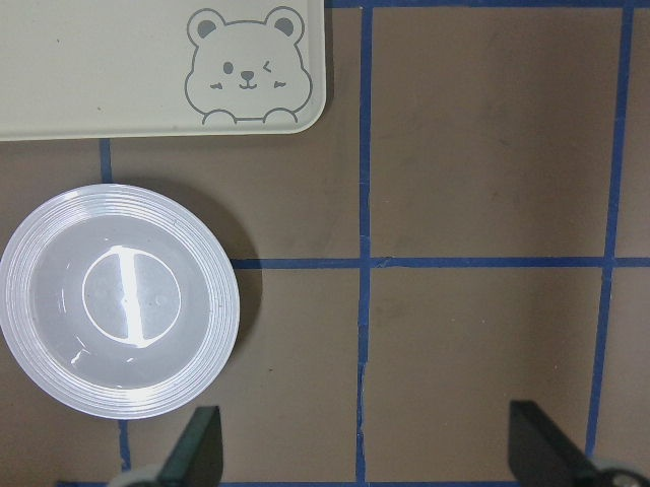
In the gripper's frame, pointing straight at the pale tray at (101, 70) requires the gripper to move up.
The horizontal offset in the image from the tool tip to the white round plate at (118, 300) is 8.5 inches to the left.
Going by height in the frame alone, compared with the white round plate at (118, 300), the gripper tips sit lower.
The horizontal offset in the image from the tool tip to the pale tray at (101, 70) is 8.6 inches to the left.
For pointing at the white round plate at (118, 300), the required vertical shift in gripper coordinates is down.
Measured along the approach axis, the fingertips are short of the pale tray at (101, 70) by 11.4 inches.
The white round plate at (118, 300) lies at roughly 18.0 inches from the camera.
